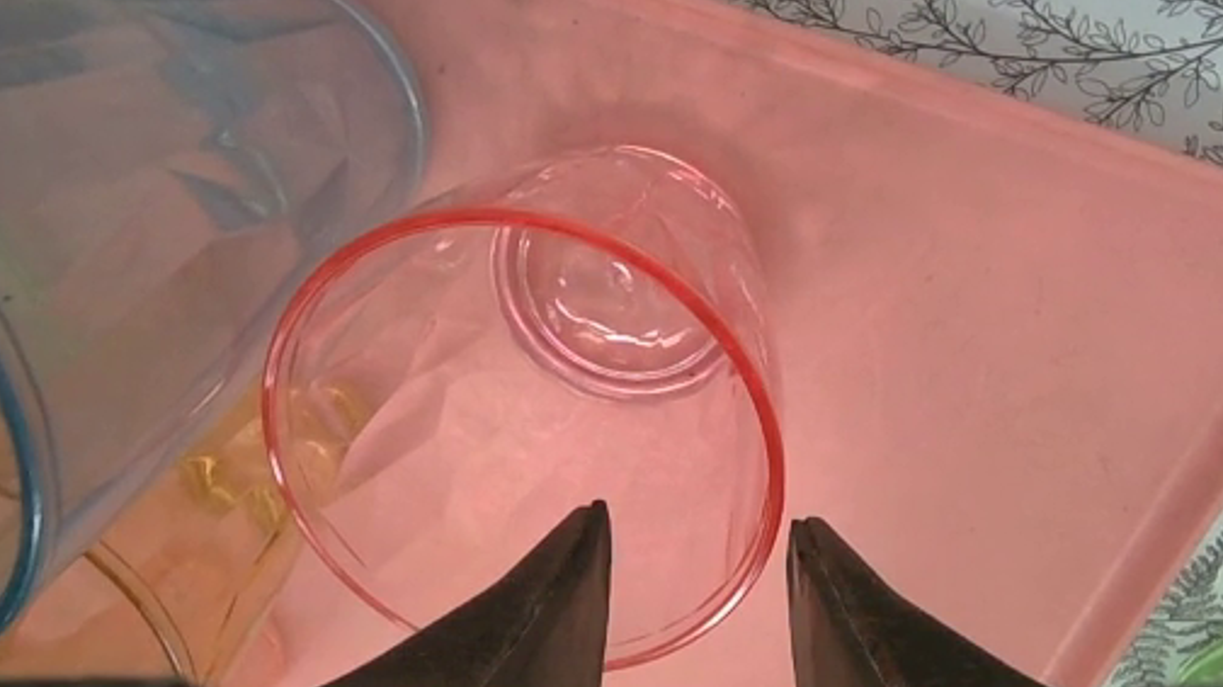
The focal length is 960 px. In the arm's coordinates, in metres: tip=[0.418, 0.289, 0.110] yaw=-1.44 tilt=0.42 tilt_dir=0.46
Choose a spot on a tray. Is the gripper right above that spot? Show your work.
Tray: at (1051, 326)
Spot straight below the gripper: (757, 321)
Error right in the picture ~ 0.069 m
Error up in the picture ~ 0.003 m
Picture right, in the arm's axes = (cos(yaw), sin(yaw)) = (cos(-1.44), sin(-1.44)) = (0.130, -0.991)
Picture up, in the arm's axes = (-sin(yaw), cos(yaw)) = (0.991, 0.130)
Move = error right * picture right + error up * picture up = 0.069 * (0.130, -0.991) + 0.003 * (0.991, 0.130) = (0.012, -0.068) m
Goal = tip + move = (0.418, 0.289) + (0.012, -0.068) = (0.430, 0.221) m
Length of the move = sqrt(0.012**2 + (-0.068)**2) = 0.069 m
Lined up (within 0.02 m)? 0.069 >= 0.02, so no
